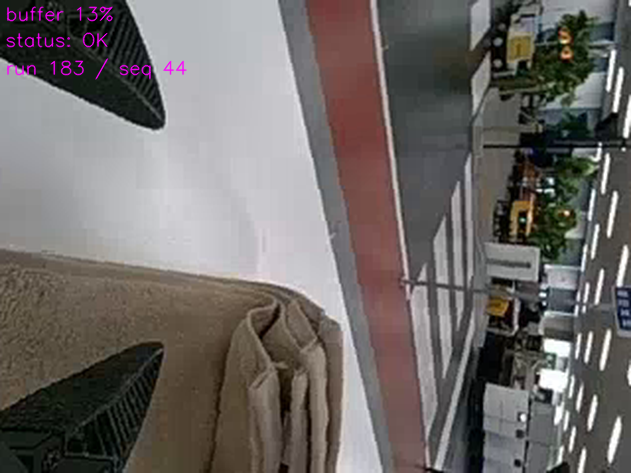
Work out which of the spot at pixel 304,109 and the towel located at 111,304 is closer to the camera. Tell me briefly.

That would be the towel located at 111,304.

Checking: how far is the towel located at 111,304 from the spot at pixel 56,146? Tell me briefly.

roughly 9.1 cm

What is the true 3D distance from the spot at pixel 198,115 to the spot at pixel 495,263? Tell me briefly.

About 773.0 cm, straight-line.

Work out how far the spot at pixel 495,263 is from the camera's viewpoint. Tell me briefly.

731.8 cm, roughly.

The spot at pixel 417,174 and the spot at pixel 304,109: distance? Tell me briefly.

204.1 cm

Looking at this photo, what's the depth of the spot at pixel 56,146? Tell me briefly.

The spot at pixel 56,146 sits about 23.5 cm away.

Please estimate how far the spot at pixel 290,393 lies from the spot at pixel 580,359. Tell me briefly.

I'd say 838.2 cm.

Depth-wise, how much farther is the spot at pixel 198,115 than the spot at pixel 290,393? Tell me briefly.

Close to 9.6 cm.

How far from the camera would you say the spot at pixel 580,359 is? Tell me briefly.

700.3 cm or so.

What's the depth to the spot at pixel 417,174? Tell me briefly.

That's 382.0 cm.

